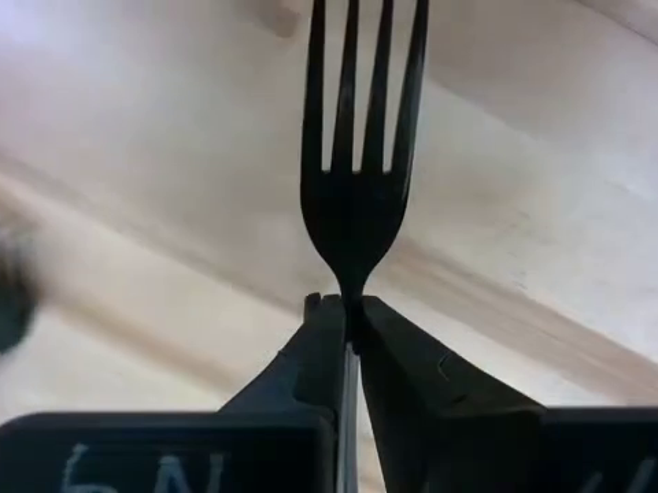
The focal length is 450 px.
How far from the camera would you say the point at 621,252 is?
0.485 feet

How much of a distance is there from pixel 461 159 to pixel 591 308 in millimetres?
69

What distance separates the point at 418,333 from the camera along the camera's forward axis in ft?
0.278

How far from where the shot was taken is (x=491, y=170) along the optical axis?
0.469ft

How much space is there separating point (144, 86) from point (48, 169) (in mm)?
47

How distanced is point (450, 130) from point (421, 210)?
0.087ft

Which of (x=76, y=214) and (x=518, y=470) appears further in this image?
(x=76, y=214)

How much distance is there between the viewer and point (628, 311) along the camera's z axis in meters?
0.153

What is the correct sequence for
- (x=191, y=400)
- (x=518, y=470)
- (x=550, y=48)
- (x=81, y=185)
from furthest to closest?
(x=191, y=400) → (x=81, y=185) → (x=550, y=48) → (x=518, y=470)

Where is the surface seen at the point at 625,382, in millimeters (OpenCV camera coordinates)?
(106, 49, 161)

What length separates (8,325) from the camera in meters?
0.172

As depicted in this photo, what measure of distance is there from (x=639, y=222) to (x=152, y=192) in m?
0.161

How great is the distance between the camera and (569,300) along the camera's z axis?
0.154m

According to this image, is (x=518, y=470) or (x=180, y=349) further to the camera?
(x=180, y=349)

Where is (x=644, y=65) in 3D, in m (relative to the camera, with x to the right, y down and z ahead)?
(0.092, -0.053, 0.131)

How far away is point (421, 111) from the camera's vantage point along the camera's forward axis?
139 mm

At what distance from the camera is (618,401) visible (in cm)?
16.3
